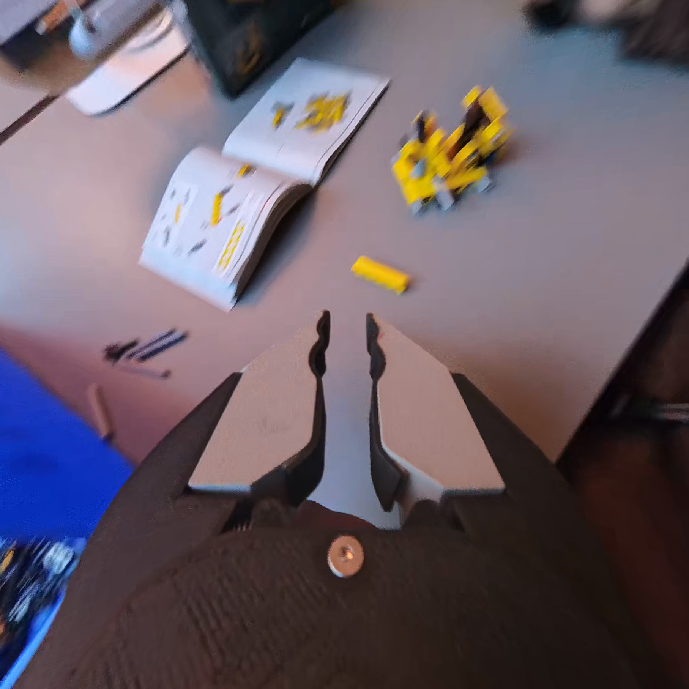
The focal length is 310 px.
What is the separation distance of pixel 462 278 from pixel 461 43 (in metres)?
0.23

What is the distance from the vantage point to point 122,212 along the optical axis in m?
0.27

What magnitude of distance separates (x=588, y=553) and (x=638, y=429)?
0.526ft

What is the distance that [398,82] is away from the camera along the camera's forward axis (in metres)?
0.26

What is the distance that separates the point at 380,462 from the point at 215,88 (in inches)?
15.00

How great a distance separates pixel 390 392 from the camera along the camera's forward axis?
0.09 meters

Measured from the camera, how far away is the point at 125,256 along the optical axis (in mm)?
255

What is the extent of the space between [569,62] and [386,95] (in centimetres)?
14.5

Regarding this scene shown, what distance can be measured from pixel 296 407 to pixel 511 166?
0.24 m

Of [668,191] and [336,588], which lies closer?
[336,588]

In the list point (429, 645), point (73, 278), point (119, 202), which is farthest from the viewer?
point (119, 202)

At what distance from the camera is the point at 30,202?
29.7 centimetres

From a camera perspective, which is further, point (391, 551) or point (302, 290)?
point (302, 290)

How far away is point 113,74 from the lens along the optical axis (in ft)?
1.11

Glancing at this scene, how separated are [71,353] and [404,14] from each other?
419 millimetres

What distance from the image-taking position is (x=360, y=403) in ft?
0.61

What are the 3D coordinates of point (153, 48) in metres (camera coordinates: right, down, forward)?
(-0.211, -0.328, 0.340)

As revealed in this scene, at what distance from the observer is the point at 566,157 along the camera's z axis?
0.21 m

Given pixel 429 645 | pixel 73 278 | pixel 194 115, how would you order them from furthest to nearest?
pixel 194 115 → pixel 73 278 → pixel 429 645

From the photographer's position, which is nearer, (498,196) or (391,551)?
(391,551)

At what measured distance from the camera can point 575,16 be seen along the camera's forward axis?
244 mm

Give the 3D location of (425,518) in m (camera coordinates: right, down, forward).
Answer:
(0.015, 0.033, 0.058)

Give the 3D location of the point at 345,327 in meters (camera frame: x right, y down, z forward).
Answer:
(0.001, -0.011, 0.203)
